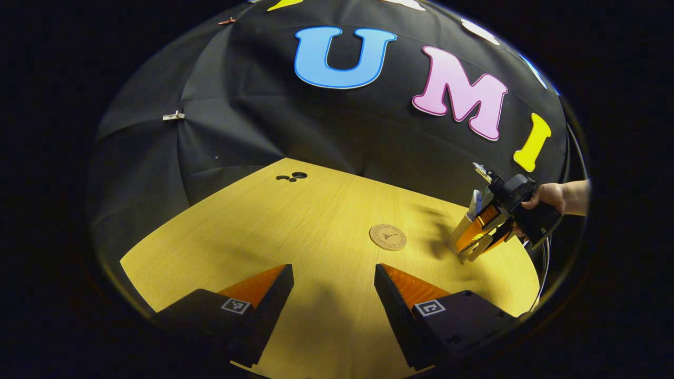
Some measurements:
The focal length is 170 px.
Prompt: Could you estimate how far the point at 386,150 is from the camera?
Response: Approximately 54.0 cm.

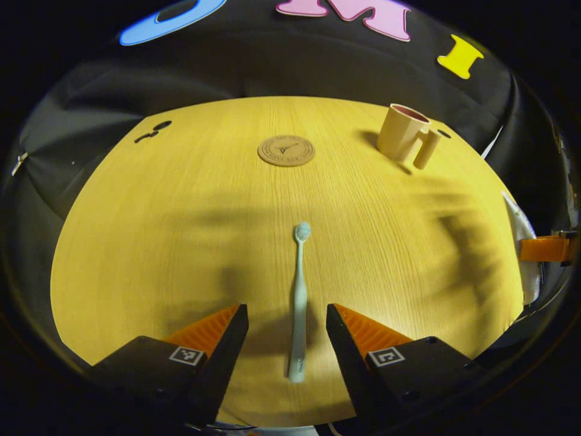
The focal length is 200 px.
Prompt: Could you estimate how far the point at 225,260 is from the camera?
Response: Approximately 18.0 cm.

